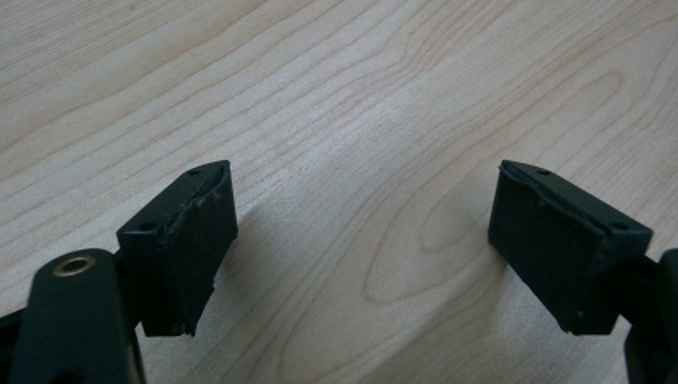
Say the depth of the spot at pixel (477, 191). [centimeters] 10.9 centimeters
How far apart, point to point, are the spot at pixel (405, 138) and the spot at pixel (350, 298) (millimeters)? 55 millimeters
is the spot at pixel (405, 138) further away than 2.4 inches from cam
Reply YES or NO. YES
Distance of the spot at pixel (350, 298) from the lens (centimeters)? 9.6 centimeters
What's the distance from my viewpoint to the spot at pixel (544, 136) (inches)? 4.6 inches
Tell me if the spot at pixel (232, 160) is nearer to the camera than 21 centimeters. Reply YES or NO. YES
